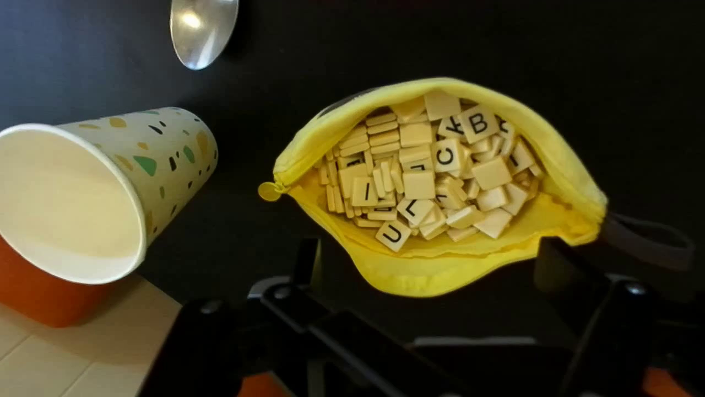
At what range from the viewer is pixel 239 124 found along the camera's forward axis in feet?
0.942

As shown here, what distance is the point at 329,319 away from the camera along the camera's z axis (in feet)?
0.308

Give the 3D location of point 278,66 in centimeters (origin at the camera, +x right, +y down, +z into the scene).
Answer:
(-5.0, -8.8, 26.6)

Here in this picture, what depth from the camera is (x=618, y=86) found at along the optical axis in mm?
241

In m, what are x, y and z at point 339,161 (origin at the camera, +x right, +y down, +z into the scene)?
(-0.010, -0.025, 0.255)

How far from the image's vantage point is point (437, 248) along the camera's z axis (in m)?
0.266

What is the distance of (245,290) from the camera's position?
1.153 feet

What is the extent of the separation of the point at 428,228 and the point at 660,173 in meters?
0.152

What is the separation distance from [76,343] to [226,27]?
0.490 m

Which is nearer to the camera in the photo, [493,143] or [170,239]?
[493,143]

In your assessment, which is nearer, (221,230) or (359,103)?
(359,103)

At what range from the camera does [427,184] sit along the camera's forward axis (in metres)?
0.247

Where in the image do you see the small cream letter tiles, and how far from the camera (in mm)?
(419,184), 248 mm

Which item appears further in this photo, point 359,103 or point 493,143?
point 493,143

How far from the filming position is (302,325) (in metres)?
0.098

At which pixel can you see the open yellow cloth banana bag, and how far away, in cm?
[419,278], 25.1 cm

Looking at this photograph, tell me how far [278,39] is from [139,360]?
51.6cm

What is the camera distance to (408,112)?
23.3 cm

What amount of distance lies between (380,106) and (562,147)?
10.2 cm
